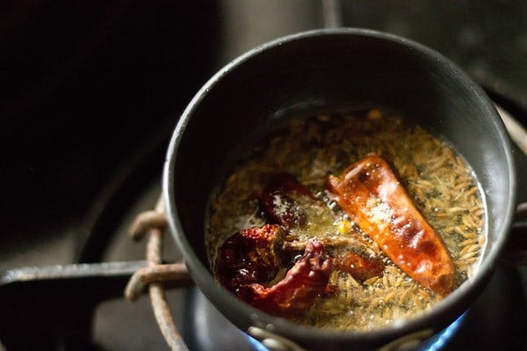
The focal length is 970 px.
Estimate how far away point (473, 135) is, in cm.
31.3
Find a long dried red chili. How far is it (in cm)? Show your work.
Position in the image: (394, 222)
Opposite edges: (349, 168), (451, 290)
Size in the image = √((451 − 349)² + (290 − 168)²) = 159 px
Physical size ≈ 5.0 cm
Depth = focal length × physical size / size in the image = 970 × 5.0 / 159 = 30.5 cm
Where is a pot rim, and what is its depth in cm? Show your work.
Position in the image: (310, 331)
Opposite edges: (165, 196), (510, 220)
Size in the image = √((510 − 165)² + (220 − 196)²) = 346 px
Physical size ≈ 9.5 cm
Depth = focal length × physical size / size in the image = 970 × 9.5 / 346 = 26.6 cm
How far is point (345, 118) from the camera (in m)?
0.347
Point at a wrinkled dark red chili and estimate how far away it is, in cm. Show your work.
Position in the image: (293, 285)
Opposite edges: (258, 308), (330, 260)
Size in the image = √((330 − 258)² + (308 − 260)²) = 87 px
Physical size ≈ 2.6 cm
Depth = focal length × physical size / size in the image = 970 × 2.6 / 87 = 29.0 cm
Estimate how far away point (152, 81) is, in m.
0.396
